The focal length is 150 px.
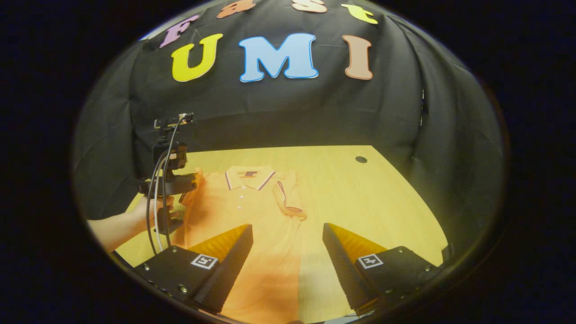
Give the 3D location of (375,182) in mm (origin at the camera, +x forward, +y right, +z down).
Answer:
(444, 310, 65)

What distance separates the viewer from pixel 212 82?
50.2 cm

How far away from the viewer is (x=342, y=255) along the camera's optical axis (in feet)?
0.269

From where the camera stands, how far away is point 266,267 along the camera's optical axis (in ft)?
0.741

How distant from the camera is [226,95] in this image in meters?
0.550

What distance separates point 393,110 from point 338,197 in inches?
23.23

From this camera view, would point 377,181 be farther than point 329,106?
No

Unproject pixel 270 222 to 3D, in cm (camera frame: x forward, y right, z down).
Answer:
(32.8, -4.5, 16.0)

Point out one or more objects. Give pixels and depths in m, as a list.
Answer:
- shirt (252, 211): 0.356 m

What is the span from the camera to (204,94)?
52.8 cm

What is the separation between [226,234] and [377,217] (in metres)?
0.384

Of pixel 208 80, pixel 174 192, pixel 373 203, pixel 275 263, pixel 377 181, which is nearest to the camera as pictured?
pixel 174 192

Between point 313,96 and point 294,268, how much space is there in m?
0.696

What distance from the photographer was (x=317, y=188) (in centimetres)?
43.7

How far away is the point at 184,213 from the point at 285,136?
1.837 feet

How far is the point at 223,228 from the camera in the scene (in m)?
0.303

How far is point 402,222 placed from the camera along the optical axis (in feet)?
0.944

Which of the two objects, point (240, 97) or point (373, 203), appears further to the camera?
point (240, 97)
